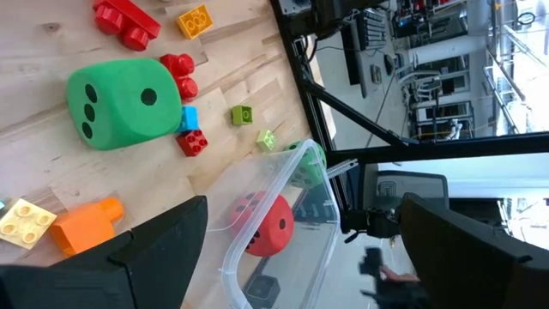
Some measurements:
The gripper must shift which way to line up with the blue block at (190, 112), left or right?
left
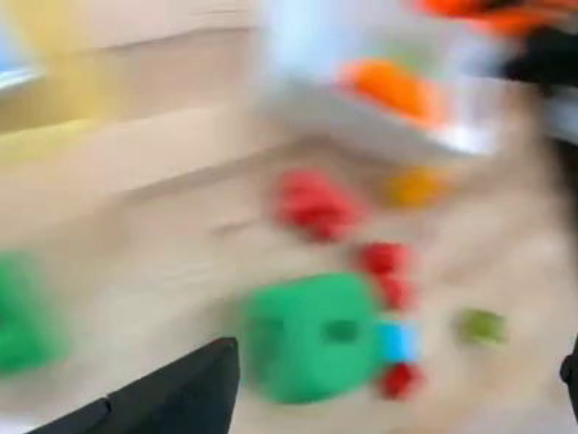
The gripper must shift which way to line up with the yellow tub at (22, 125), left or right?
left
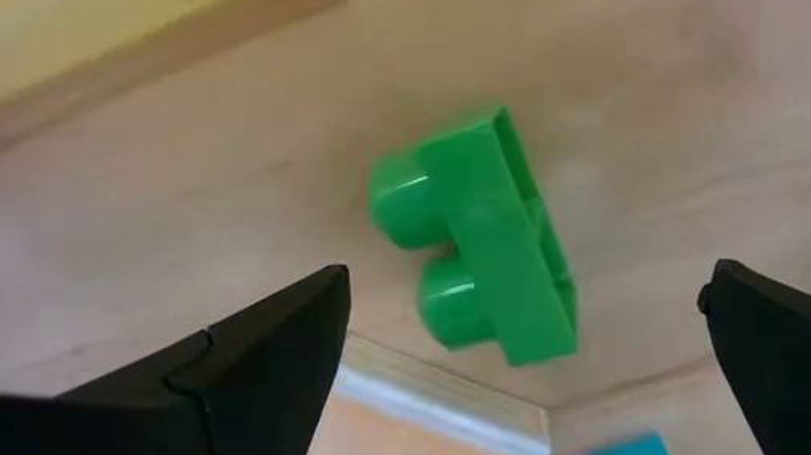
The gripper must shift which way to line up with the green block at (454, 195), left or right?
left
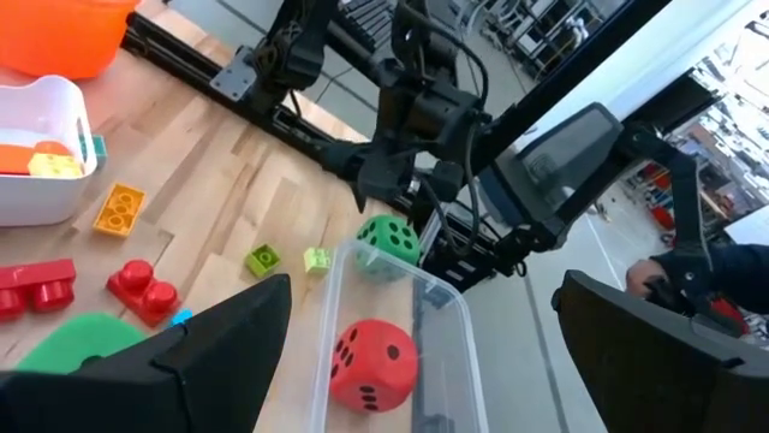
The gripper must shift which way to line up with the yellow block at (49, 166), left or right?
left
